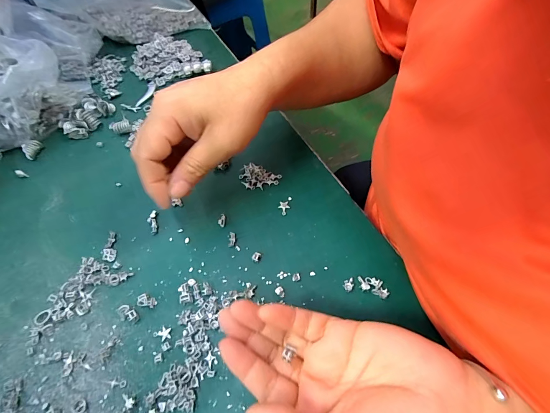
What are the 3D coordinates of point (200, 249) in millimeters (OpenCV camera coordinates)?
(-66, 38, 265)

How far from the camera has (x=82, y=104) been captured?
1.152 feet

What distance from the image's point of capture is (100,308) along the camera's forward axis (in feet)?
0.80

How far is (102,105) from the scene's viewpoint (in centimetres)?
34.8

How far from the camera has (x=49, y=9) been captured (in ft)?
1.13

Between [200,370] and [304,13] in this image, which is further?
[304,13]

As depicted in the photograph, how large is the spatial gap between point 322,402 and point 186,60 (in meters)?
0.40

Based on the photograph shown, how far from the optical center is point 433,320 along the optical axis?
21.6cm

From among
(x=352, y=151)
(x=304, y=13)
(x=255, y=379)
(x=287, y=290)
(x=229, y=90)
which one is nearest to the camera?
(x=255, y=379)

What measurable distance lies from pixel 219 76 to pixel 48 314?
228mm

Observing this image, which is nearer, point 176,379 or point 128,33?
point 176,379

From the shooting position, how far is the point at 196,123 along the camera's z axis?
0.20 metres

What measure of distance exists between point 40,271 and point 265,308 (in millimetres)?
215

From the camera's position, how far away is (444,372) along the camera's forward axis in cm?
14.9

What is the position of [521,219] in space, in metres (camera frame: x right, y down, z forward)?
(0.121, 0.006, 0.148)

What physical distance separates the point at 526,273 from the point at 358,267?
118 millimetres

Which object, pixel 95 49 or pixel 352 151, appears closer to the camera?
pixel 95 49

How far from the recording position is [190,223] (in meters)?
0.28

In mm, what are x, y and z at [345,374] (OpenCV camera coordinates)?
(41, 98, 176)

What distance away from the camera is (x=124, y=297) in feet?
0.81

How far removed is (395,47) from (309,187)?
137 mm

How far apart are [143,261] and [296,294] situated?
13.7 centimetres

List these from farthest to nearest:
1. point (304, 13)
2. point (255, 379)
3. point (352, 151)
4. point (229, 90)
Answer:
1. point (304, 13)
2. point (352, 151)
3. point (229, 90)
4. point (255, 379)
